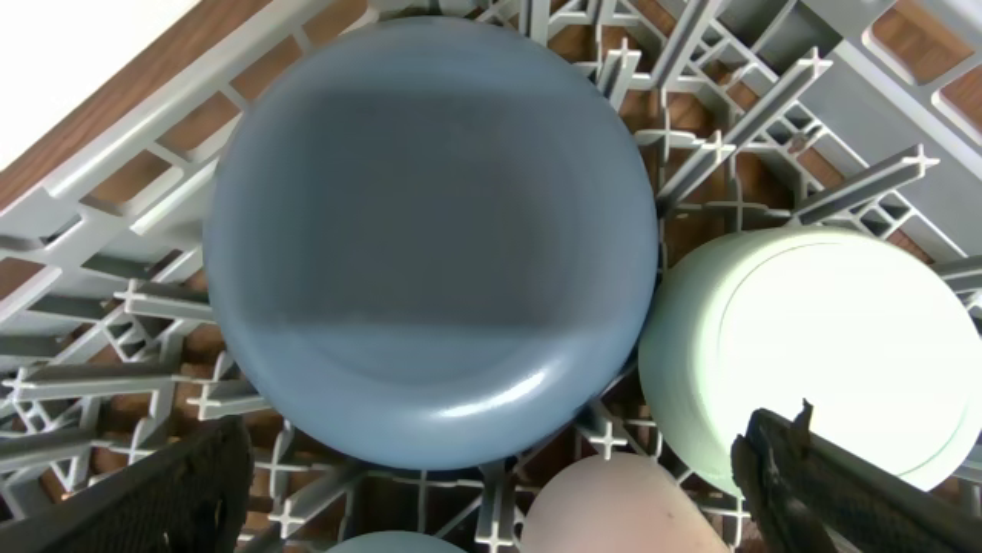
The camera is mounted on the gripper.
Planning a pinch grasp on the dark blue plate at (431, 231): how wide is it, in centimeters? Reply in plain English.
The span of the dark blue plate at (431, 231) from edge to edge is 17.4 cm.
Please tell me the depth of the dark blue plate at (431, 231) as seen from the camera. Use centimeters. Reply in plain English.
The dark blue plate at (431, 231) sits 18.0 cm from the camera.
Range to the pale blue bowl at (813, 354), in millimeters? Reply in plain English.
Seen from the camera, the pale blue bowl at (813, 354) lies at a depth of 173 mm.
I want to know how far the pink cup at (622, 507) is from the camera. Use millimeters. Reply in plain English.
From the lens, the pink cup at (622, 507) is about 180 mm away.
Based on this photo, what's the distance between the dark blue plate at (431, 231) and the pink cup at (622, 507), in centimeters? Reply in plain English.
Taking depth into account, the dark blue plate at (431, 231) and the pink cup at (622, 507) are 12.2 cm apart.
